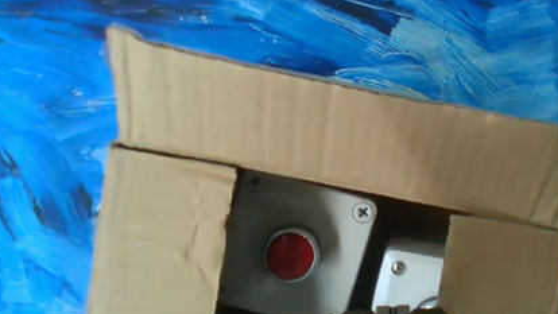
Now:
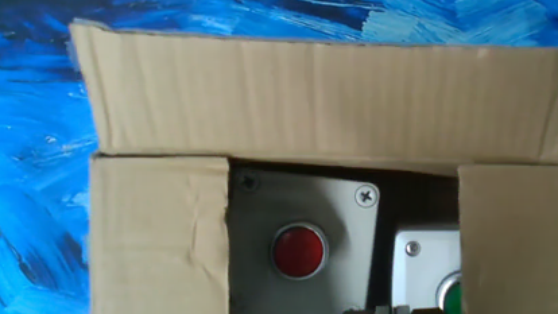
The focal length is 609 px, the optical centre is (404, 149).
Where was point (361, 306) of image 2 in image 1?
[342, 312]
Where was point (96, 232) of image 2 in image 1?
[104, 214]
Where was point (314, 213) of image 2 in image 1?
[312, 221]
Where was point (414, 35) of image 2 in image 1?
[440, 49]
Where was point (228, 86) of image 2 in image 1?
[245, 107]
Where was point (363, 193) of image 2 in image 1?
[360, 209]
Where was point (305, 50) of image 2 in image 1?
[323, 89]
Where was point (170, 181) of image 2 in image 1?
[179, 181]
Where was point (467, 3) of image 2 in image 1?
[497, 25]
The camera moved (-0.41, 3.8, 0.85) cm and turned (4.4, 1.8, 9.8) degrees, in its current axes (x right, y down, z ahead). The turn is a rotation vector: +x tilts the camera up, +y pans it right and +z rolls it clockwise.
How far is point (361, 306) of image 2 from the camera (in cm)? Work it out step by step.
In image 1: (342, 312)
Lens distortion: small
Corrected for the turn = (342, 312) rotated by (-4.4, -1.8, -9.8) degrees = (354, 374)
Disparity in y = 374 − 306 = 68 px
Pixels from centre = 374 − 149 = 225 px
Depth = (focal length × move down − pixels from centre × move ahead) ÷ disparity = (609 × 3.8 − 225 × 0.85) ÷ 68 = (2314.2 − 191.25) ÷ 68 = 2122.95 ÷ 68 = 31.2 cm
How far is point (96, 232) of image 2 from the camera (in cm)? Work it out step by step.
In image 1: (104, 214)
Lens distortion: small
Corrected for the turn = (104, 214) rotated by (-4.4, -1.8, -9.8) degrees = (95, 317)
Disparity in y = 317 − 232 = 85 px
Pixels from centre = 317 − 149 = 168 px
Depth = (focal length × move down − pixels from centre × move ahead) ÷ disparity = (609 × 3.8 − 168 × 0.85) ÷ 85 = (2314.2 − 142.8) ÷ 85 = 2171.4 ÷ 85 = 25.5 cm
